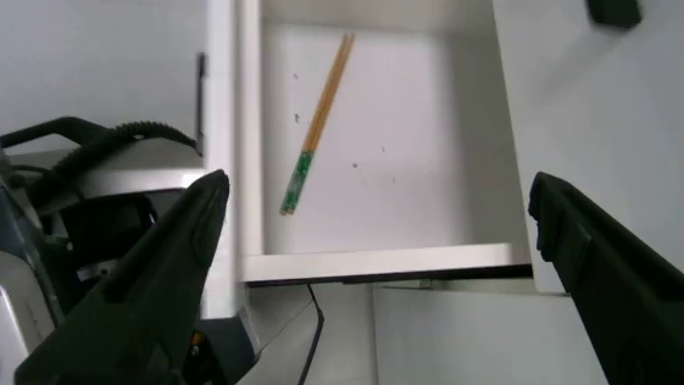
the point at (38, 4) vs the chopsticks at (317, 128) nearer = chopsticks at (317, 128)
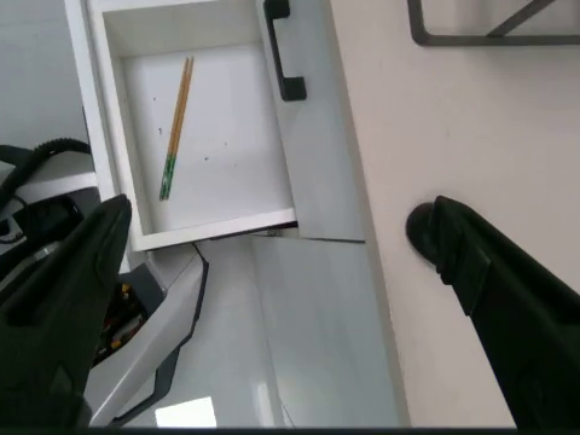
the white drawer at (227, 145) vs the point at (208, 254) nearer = white drawer at (227, 145)
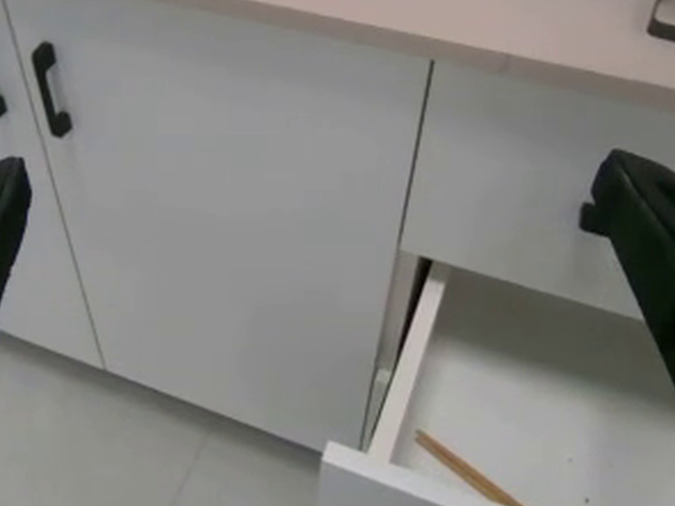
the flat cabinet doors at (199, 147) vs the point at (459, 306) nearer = flat cabinet doors at (199, 147)
